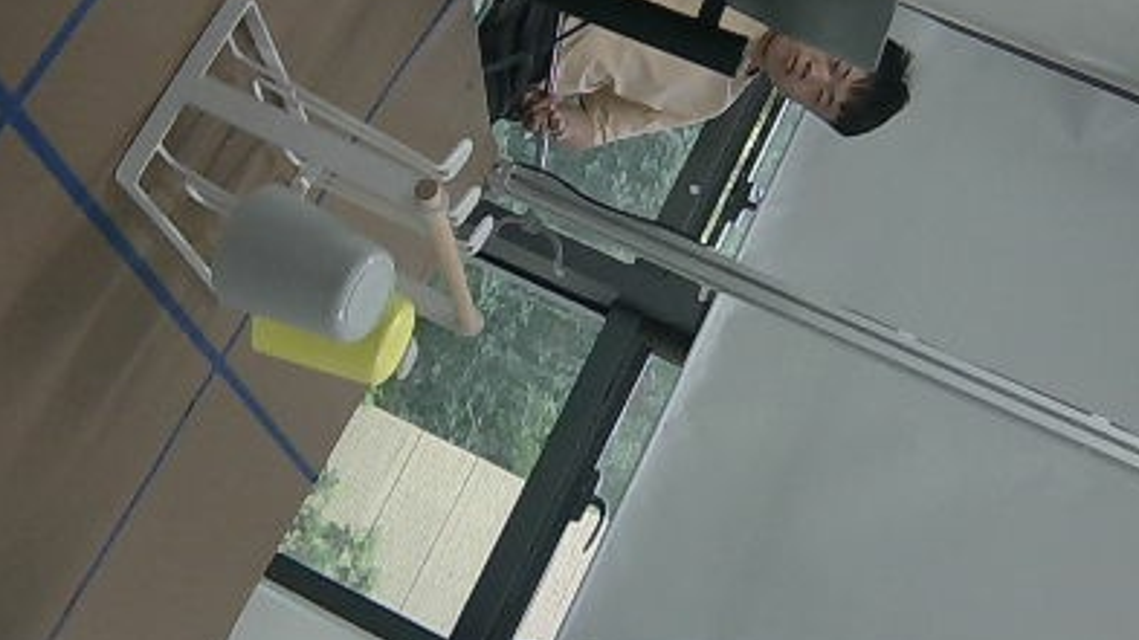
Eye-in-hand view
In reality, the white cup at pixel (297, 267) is 6.3 cm wide.
